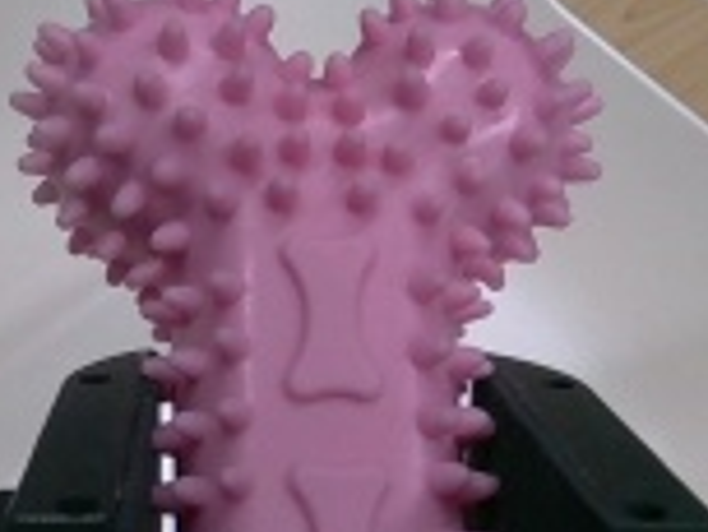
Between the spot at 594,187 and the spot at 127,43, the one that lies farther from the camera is the spot at 594,187.
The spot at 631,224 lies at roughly 27.0 centimeters from the camera.
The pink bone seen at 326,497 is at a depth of 8.2 centimeters.
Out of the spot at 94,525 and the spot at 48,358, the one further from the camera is the spot at 48,358.
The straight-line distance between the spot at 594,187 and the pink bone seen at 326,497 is 20.3 centimeters.
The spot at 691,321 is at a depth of 27.0 centimeters.
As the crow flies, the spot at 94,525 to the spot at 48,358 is 20.4 centimeters.
